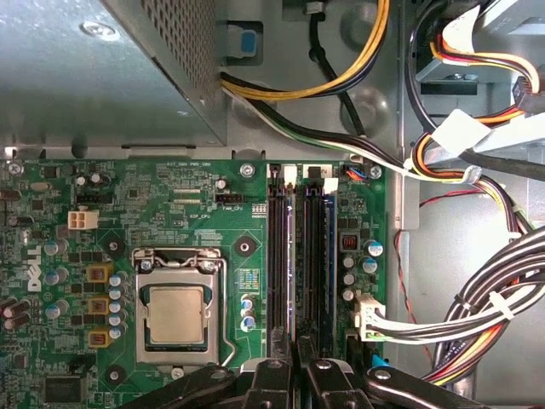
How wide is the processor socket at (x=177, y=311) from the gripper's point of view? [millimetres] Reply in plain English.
Around 31 millimeters across.

